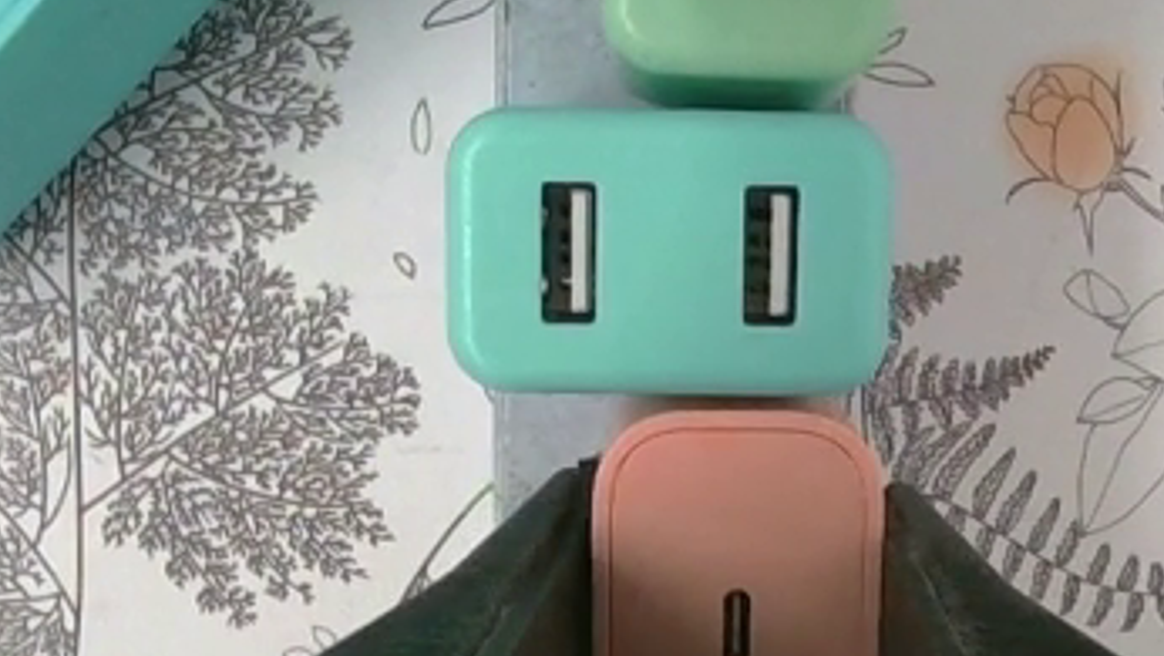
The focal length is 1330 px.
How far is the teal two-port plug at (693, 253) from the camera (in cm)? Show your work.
True size ≈ 3.9 cm
Opposite edges: (447, 249), (888, 257)
Apparent size = sqrt((888 - 447)^2 + (257 - 249)^2) = 441 px
Distance = focal length * true size / apparent size = 1330 * 3.9 / 441 = 11.8 cm
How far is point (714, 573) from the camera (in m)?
0.124
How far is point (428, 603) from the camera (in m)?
0.102
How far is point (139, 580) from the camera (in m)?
0.191
